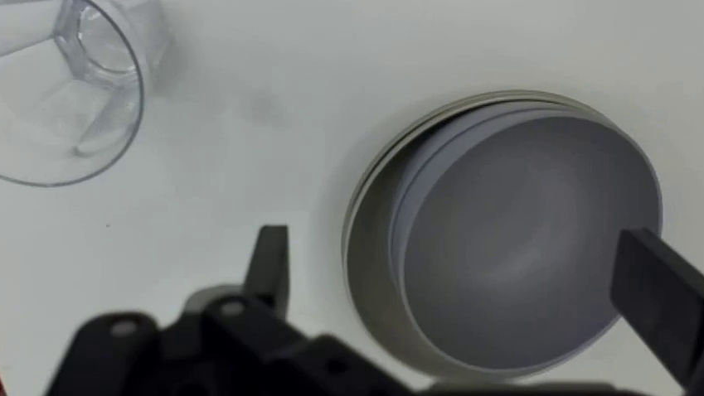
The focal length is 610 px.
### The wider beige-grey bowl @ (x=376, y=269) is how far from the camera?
approx. 43.4 cm

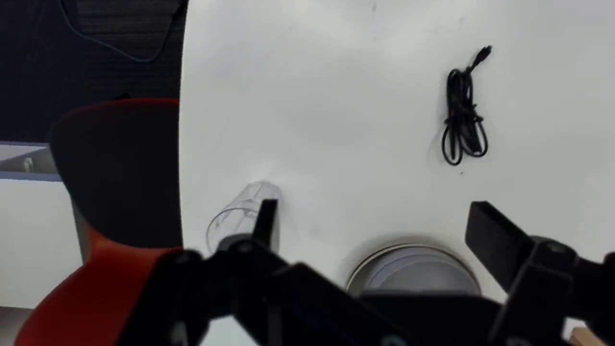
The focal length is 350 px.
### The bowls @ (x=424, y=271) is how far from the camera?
approx. 51.1 cm

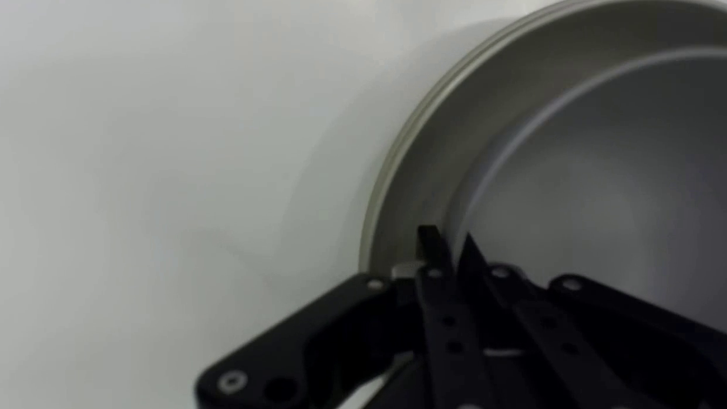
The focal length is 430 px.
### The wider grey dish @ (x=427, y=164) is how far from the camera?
approx. 17.6 cm

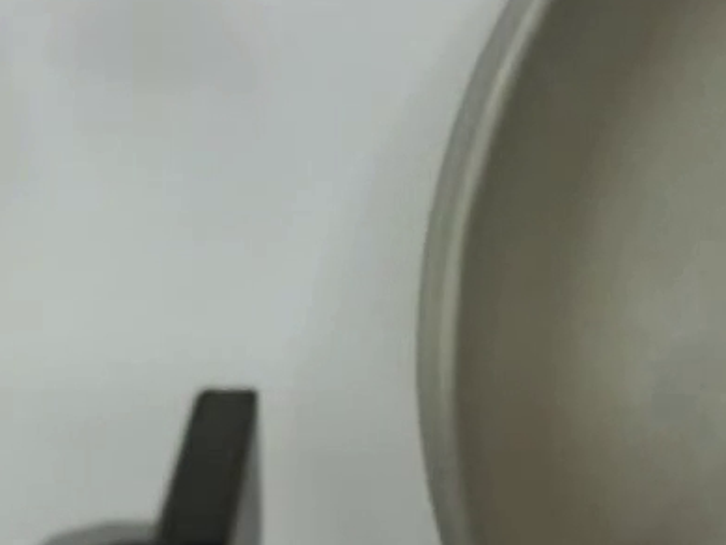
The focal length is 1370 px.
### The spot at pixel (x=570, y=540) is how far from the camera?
approx. 22.7 cm

